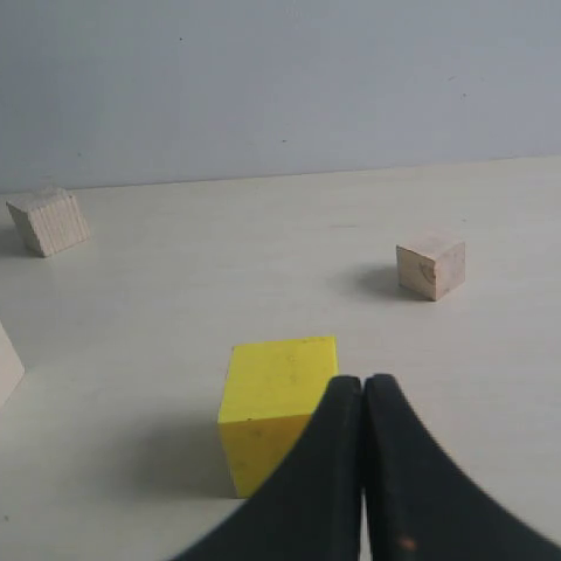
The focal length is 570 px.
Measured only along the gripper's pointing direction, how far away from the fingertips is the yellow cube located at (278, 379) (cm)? 16.8 cm
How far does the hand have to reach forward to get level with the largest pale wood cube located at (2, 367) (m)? 0.254 m
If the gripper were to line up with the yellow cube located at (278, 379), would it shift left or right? Left
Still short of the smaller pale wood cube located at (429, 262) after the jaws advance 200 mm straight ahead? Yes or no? Yes
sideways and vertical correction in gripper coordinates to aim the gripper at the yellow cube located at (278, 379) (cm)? 4.1 cm left, then 9.6 cm down
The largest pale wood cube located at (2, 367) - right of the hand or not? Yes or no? No
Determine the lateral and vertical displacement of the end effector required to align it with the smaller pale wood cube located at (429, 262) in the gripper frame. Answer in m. 0.059 m right, then 0.082 m down
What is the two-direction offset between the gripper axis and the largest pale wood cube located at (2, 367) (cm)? 24.3 cm left, then 13.8 cm down
